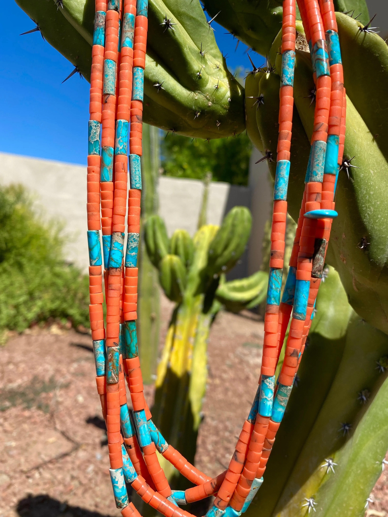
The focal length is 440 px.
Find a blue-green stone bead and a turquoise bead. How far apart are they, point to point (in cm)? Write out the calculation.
Blue-green stone bead: pixel (266, 395), depth ≈ 14.2 cm
Turquoise bead: pixel (317, 161), depth ≈ 13.5 cm
Gap across the image ≈ 7.6 cm
Depth gap = 14.2 - 13.5 = 0.7 cm
Straight-line distance = sqrt(gap across the image^2 + depth gap^2) = sqrt(7.6^2 + 0.7^2) = 7.6 cm
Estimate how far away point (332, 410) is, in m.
0.186
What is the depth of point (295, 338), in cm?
14.1
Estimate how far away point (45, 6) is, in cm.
15.6
